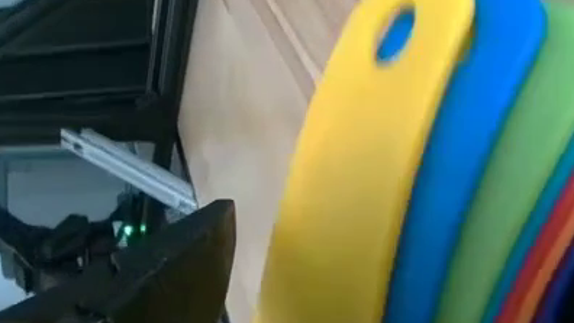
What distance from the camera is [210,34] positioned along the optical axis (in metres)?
0.388

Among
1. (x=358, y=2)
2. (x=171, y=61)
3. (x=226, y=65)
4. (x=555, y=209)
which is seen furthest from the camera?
(x=171, y=61)

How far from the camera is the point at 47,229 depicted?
0.650m

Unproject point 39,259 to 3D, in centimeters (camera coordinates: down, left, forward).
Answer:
(12.0, 30.0, 61.7)

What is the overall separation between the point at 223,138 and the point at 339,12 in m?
0.184

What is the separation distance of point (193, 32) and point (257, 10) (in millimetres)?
159

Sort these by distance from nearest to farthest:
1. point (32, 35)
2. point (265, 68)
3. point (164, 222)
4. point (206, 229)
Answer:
1. point (206, 229)
2. point (265, 68)
3. point (32, 35)
4. point (164, 222)

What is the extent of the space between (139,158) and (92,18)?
286.8cm

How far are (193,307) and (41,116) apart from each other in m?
0.442

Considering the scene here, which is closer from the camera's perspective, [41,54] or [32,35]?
[32,35]

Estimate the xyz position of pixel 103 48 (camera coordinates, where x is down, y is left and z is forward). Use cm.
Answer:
(-65.7, 104.9, 281.4)

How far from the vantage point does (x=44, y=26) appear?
1.334ft

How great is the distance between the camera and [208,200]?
416 millimetres

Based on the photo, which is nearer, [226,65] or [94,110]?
[226,65]

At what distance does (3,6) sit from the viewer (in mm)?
2986

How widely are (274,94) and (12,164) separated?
1.654 m

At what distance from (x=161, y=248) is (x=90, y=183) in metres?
1.789

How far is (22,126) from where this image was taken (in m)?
0.464

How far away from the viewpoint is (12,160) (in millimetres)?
1662

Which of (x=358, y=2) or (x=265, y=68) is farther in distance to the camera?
(x=265, y=68)

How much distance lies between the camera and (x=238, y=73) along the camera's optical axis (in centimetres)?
32.9

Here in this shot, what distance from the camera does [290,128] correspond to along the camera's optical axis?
257 millimetres

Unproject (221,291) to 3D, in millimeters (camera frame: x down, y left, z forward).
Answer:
(26, 13, 99)
